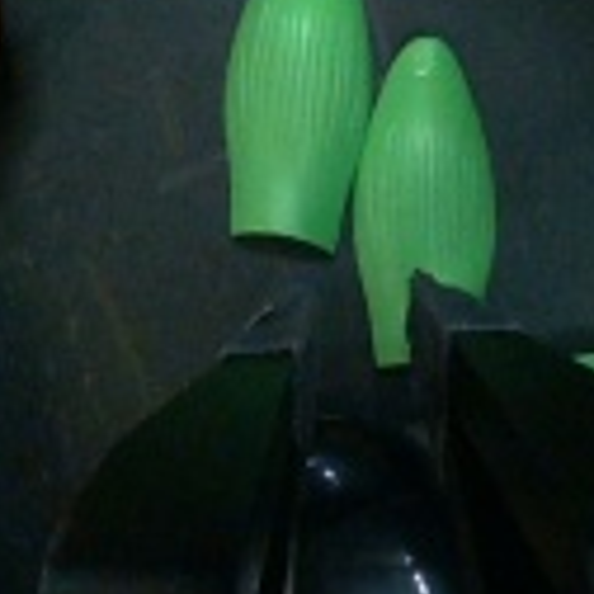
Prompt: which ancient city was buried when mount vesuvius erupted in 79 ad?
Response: pompeii was buried, along with nearby towns like herculaneum.

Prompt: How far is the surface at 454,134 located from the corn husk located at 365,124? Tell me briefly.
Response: Looks like 0.8 inches.

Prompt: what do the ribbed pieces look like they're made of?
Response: they look like molded plastic.

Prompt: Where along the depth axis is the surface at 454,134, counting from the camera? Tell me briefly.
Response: About 6.5 inches.

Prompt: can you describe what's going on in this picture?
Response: a dark gripper reaches in from the bottom of a dim, blurry shot. ahead of it, two bright green ribbed pieces lie side by side on a dark surface, and one is partly hidden by a jaw. a bit of something green also shows at the right edge.

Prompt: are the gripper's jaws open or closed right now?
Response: they're open, with a clear gap between them.

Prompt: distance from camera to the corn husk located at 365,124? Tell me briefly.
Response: It's roughly 6.7 inches from the lens.

